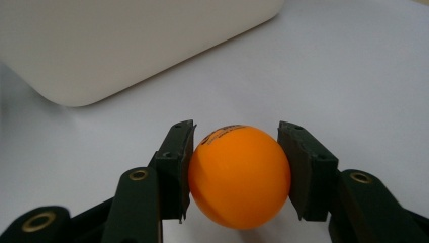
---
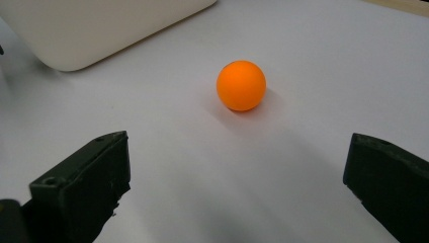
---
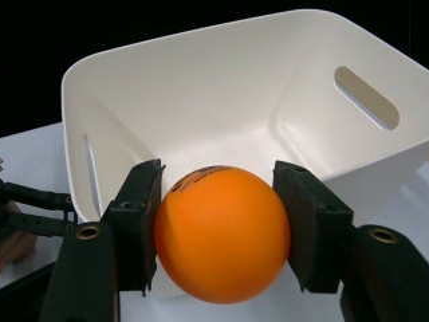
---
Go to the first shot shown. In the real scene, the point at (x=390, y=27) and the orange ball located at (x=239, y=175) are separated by 24.1 centimeters, point to point.
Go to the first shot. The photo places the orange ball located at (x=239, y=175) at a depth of 6.7 centimeters.
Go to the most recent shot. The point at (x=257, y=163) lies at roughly 35.7 centimeters from the camera.
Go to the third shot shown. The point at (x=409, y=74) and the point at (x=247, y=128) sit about 17.9 centimeters from each other.
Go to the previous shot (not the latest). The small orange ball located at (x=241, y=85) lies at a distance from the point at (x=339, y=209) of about 10.3 centimeters.
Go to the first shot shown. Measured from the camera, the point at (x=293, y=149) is 8.1 centimeters away.
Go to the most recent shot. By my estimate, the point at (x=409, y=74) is 23.6 centimeters from the camera.
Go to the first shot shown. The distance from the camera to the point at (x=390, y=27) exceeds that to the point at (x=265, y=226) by 9.2 centimeters.
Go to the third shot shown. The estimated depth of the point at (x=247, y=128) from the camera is 37.8 centimeters.
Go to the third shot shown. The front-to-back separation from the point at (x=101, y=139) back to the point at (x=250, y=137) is 10.9 centimeters.
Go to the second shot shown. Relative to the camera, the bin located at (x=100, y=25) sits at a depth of 21.9 centimeters.
